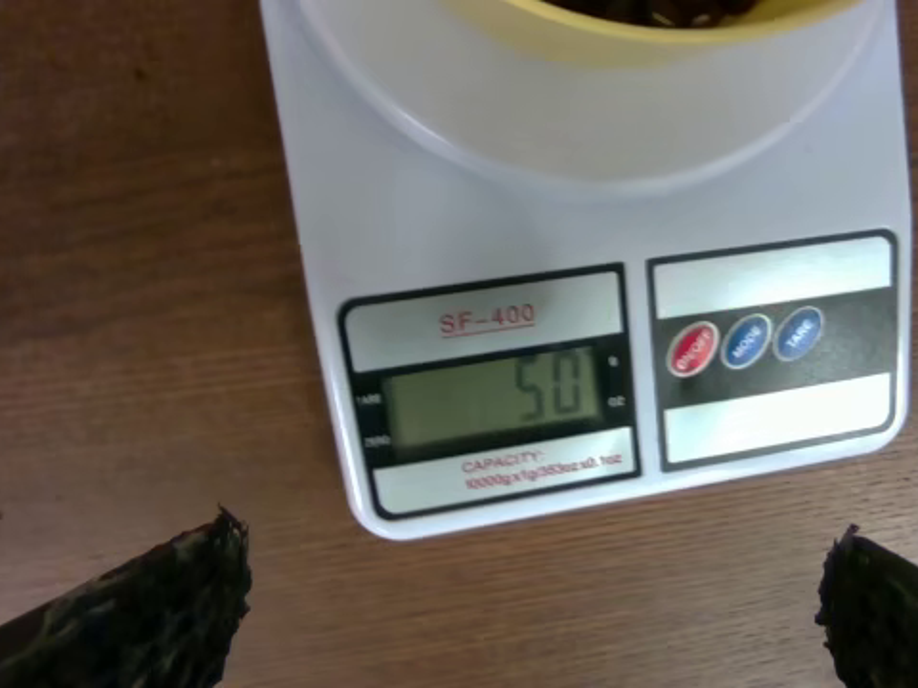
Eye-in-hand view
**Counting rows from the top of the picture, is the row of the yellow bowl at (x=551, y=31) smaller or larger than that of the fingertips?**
smaller

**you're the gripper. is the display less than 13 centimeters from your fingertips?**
yes

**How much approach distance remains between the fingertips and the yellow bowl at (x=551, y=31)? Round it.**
around 3 centimeters

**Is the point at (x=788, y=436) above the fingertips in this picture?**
yes

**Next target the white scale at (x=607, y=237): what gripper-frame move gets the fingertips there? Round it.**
right by 2 centimeters, up by 3 centimeters and forward by 7 centimeters

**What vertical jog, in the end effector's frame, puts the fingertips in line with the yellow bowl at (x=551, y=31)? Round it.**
up by 7 centimeters

